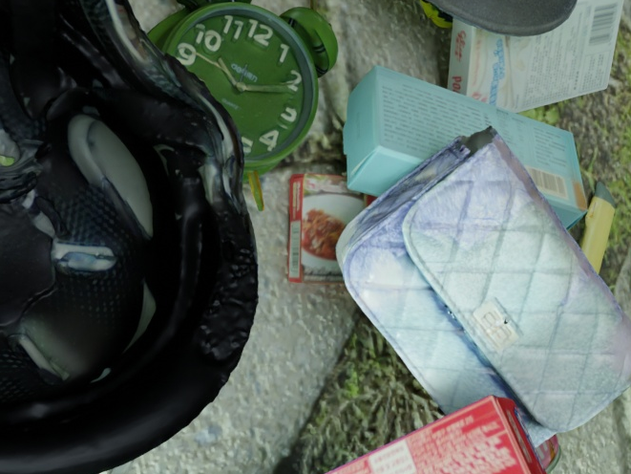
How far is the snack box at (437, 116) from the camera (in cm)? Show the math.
Endpoints: (343, 125), (579, 163)
Actual span ≈ 16.9 cm
Span in pixels = √((579 − 343)² + (163 − 125)²) = 239 px
Focal length ≈ 880 px
Depth = focal length × actual span ÷ span in pixels = 880 × 16.9 ÷ 239 = 62.2 cm
